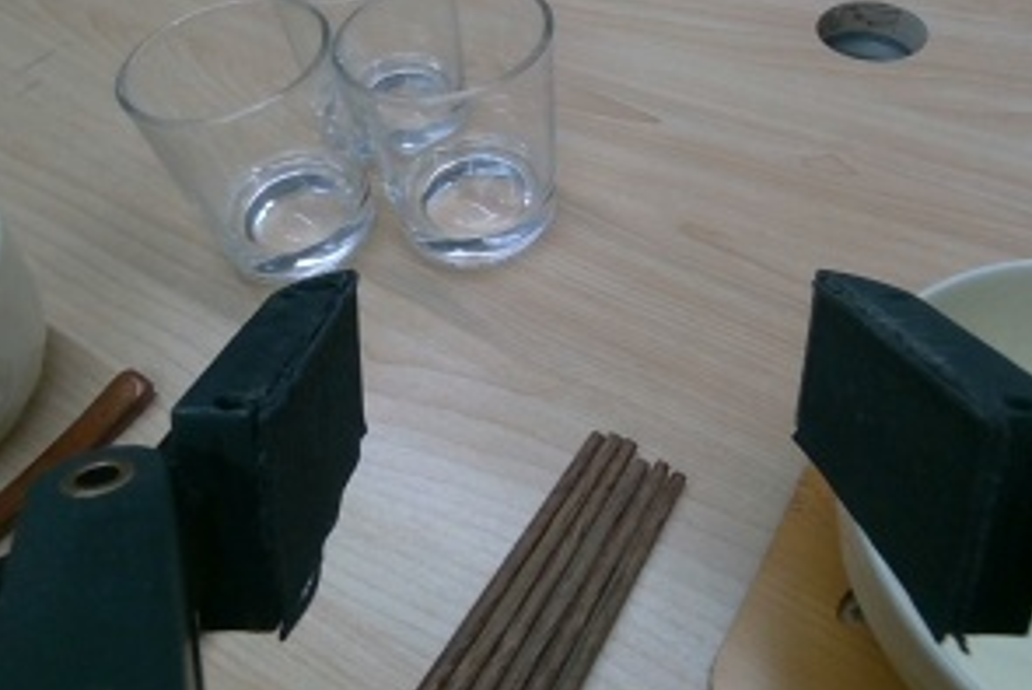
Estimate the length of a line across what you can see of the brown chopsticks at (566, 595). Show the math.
Actual size ≈ 3.4 cm
Opposite edges: (507, 554), (610, 626)
Size in the image = √((610 − 507)² + (626 − 554)²) = 126 px
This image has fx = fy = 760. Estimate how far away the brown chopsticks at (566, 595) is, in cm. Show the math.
Depth = focal length × actual size / size in the image = 760 × 3.4 / 126 = 20.5 cm
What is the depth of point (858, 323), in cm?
8.7
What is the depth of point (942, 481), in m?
0.073
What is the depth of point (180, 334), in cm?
28.9
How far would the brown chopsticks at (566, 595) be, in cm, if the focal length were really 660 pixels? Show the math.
Depth = focal length × actual size / size in the image = 660 × 3.4 / 126 = 17.8 cm
